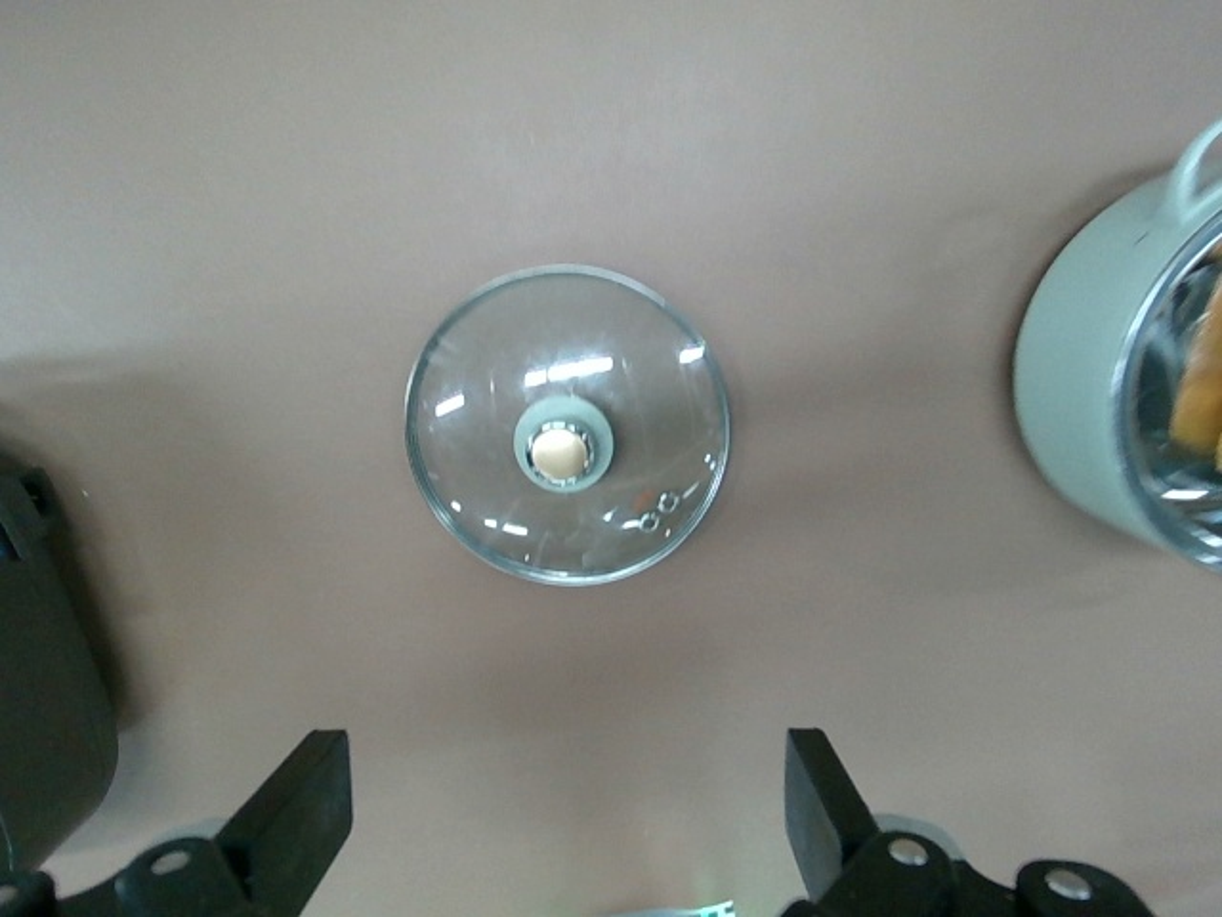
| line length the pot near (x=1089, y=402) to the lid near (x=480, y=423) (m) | 0.395 |
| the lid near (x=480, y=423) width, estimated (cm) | 23.8 |
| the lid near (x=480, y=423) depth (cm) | 55.0 |
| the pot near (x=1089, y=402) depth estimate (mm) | 425 |
